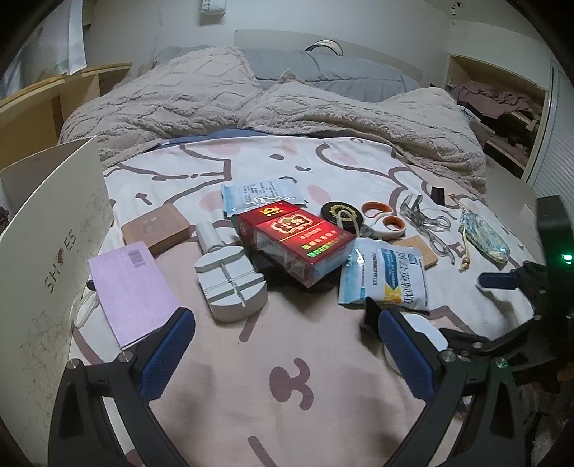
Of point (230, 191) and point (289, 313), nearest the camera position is point (289, 313).
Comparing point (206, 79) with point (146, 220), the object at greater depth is point (206, 79).
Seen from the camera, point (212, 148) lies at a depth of 374 mm.
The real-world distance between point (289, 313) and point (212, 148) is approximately 345 mm.
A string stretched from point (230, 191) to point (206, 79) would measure 484 mm.
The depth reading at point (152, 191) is 280 mm.
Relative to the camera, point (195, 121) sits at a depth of 458 mm.
